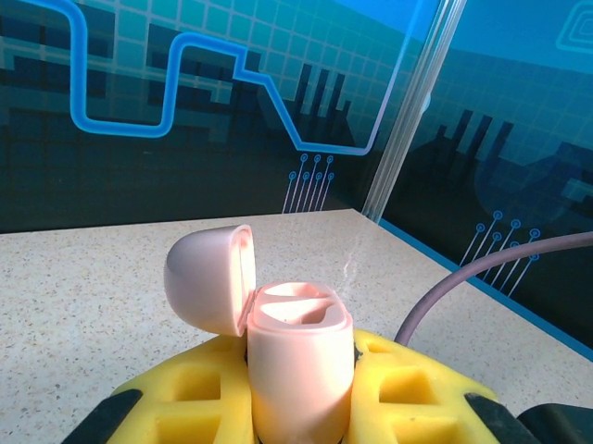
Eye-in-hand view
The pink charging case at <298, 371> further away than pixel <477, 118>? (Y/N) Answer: N
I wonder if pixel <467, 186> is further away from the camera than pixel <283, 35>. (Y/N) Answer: Y
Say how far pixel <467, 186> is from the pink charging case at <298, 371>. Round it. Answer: 0.79 m
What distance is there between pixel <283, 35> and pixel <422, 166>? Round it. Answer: 0.44 m
